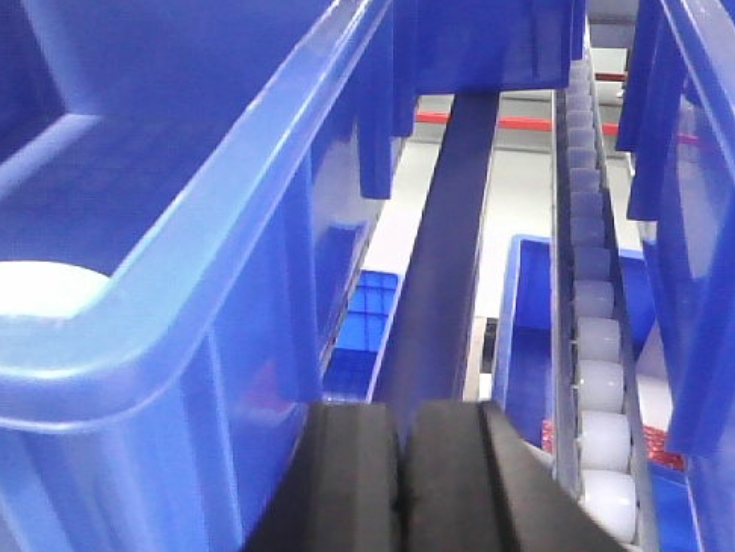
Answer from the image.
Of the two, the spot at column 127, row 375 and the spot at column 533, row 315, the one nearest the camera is the spot at column 127, row 375.
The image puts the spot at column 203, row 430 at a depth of 199 mm.
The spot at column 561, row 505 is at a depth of 85 mm.
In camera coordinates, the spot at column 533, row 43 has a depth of 585 mm.
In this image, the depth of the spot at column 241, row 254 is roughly 189 mm.
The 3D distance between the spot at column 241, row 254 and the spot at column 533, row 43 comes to 465 mm.
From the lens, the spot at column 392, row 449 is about 100 mm away.
